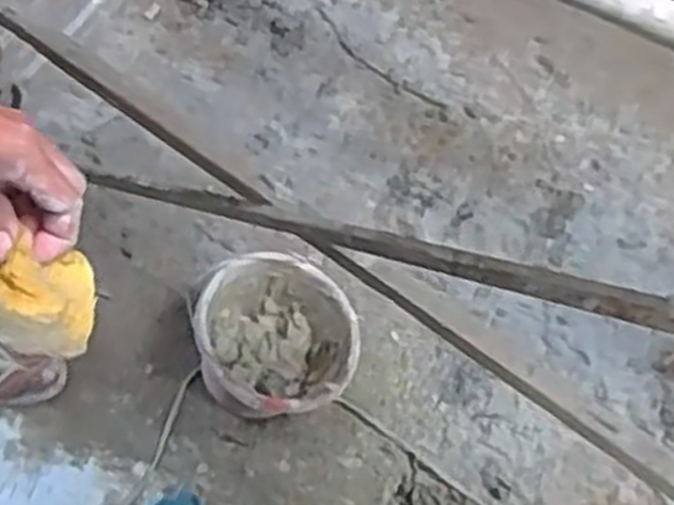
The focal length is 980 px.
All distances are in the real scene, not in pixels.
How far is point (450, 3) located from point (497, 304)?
540mm

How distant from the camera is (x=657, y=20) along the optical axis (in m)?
1.24

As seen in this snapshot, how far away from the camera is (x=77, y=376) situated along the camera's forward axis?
4.744 feet

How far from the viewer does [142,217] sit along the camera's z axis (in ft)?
5.21

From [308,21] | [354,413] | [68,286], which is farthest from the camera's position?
[308,21]

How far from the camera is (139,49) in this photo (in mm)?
1667

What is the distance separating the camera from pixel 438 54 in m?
1.74

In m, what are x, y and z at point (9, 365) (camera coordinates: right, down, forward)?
(-0.468, 0.161, 1.373)

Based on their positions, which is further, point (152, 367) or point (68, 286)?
point (152, 367)

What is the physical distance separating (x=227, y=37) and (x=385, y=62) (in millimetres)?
280

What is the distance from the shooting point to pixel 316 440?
1.51 m

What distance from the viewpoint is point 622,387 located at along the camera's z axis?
164.9cm

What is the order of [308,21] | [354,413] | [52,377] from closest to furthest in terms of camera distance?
[52,377]
[354,413]
[308,21]

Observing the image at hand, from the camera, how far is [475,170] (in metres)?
1.70

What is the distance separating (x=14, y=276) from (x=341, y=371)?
93.4 cm

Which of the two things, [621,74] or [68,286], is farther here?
[621,74]

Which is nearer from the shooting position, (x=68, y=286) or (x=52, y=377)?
(x=68, y=286)

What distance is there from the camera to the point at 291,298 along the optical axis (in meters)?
1.51

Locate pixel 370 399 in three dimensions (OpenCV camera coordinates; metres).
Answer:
(0.046, 0.224, 1.561)

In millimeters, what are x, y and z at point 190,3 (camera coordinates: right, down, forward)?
(-258, -442, 1690)

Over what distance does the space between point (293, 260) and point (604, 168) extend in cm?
59.2

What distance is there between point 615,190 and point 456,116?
0.29 metres

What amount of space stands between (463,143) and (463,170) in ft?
0.15
